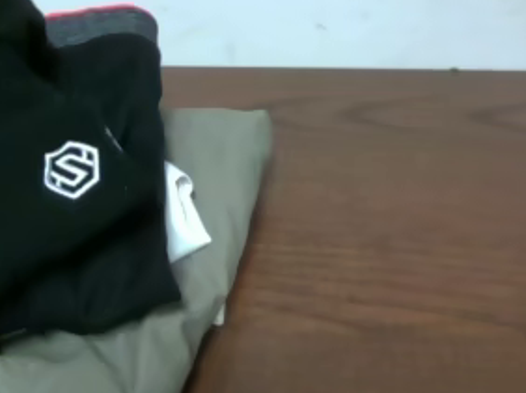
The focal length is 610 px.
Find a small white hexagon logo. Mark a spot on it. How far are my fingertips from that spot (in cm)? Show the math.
Where the fingertips would meet: pixel (251, 377), depth ≈ 9.5 cm
Small white hexagon logo: pixel (73, 162), depth ≈ 23.5 cm
Ahead = object depth − fingertip depth = 23.5 − 9.5 = 14.0 cm
Right of the fingertips ≈ -7.1 cm
Down from the fingertips ≈ -3.4 cm
Straight-line distance = √(ahead² + right² + down²) = √(14.0² + (-7.1)² + (-3.4)²) = 16.1 cm
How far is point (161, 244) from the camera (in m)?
0.265
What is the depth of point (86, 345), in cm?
25.5
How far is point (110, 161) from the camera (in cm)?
24.0
